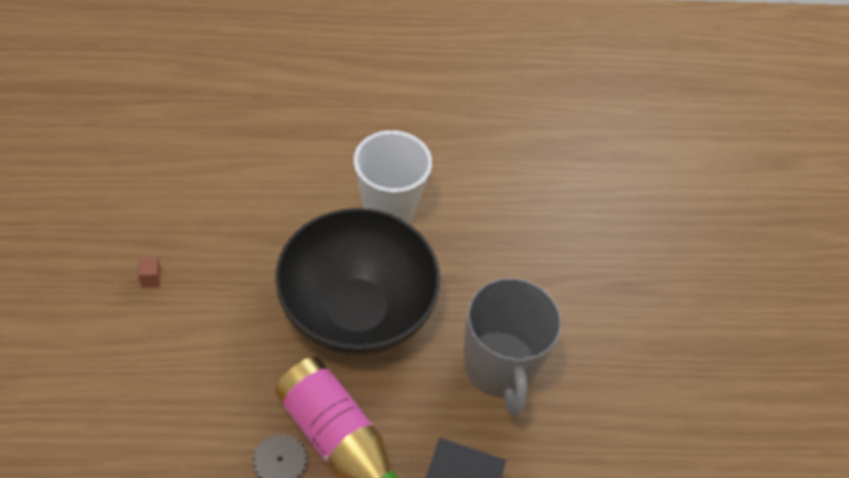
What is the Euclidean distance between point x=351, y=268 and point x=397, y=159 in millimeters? around 129 mm
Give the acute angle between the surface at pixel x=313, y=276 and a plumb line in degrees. around 55 degrees
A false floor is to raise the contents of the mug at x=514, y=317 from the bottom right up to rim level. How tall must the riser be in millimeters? around 91 mm
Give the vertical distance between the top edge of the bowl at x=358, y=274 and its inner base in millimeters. around 57 mm
